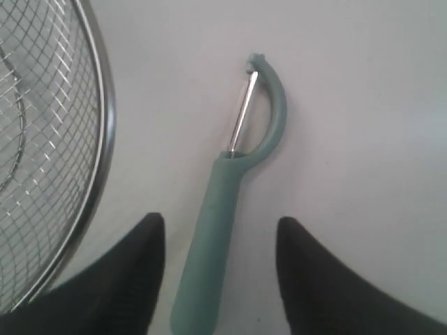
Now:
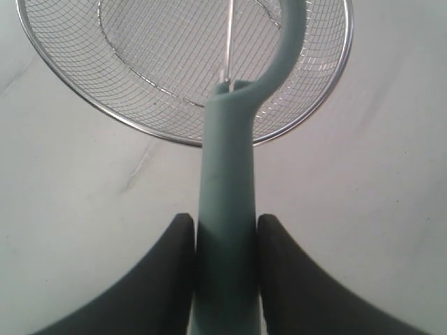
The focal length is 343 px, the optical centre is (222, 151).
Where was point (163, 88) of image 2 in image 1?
out of view
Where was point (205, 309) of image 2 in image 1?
moved
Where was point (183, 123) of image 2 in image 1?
out of view
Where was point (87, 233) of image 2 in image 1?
out of view
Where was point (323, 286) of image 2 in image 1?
on the gripper
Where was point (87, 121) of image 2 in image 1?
out of view
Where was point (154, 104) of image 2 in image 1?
out of view
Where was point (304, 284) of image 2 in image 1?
on the gripper
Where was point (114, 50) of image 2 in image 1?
out of view
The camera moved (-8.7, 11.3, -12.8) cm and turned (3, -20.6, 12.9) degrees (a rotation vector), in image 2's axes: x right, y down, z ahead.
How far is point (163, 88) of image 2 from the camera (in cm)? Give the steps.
Same point in image 1: out of view, so can't triangulate
Estimated depth ≈ 34.1 cm
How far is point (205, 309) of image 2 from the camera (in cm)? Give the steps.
Same point in image 1: it moved, so can't triangulate
Estimated depth ≈ 9.7 cm
